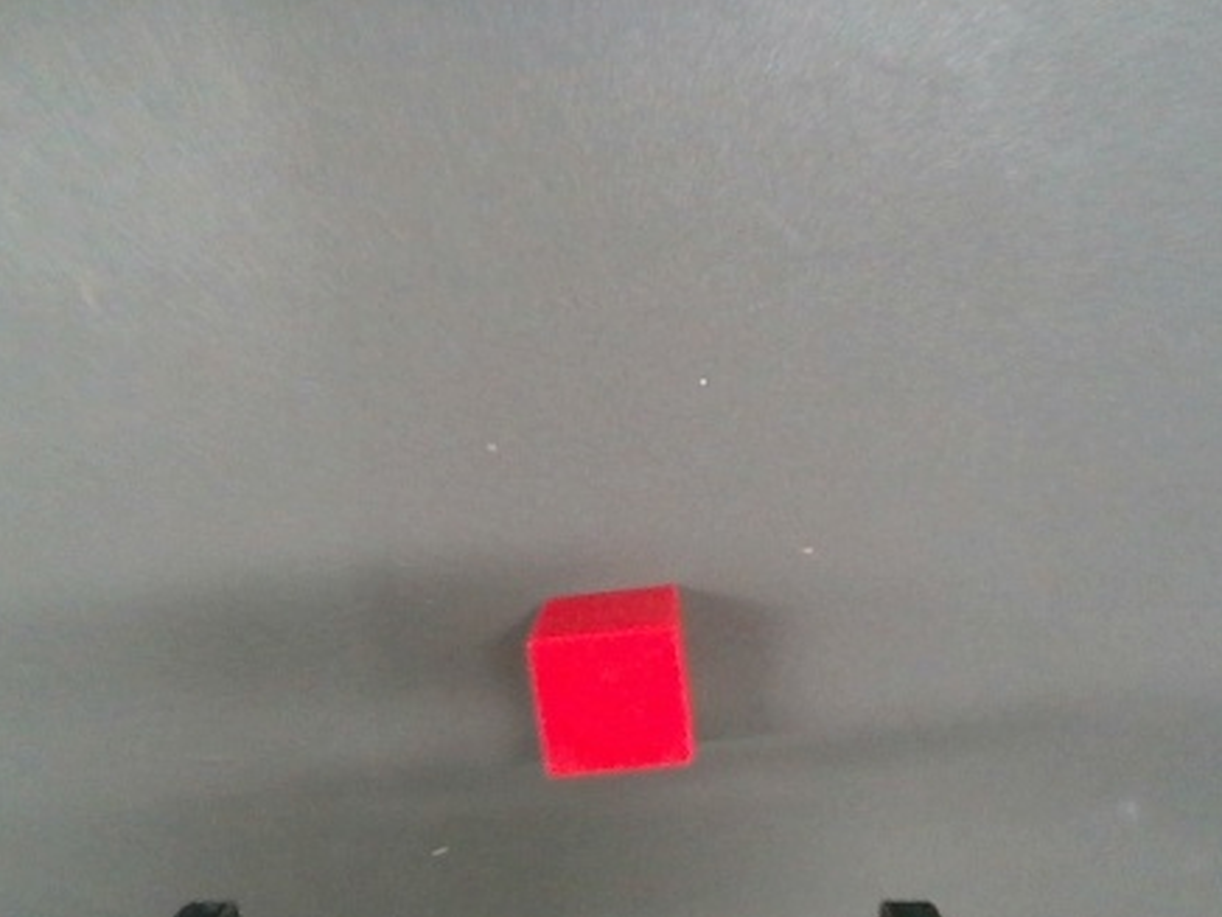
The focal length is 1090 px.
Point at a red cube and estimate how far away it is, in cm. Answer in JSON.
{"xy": [615, 685], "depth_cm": 24.5}
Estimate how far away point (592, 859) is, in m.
0.30
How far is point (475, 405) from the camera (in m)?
0.27
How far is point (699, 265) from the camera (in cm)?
26.1
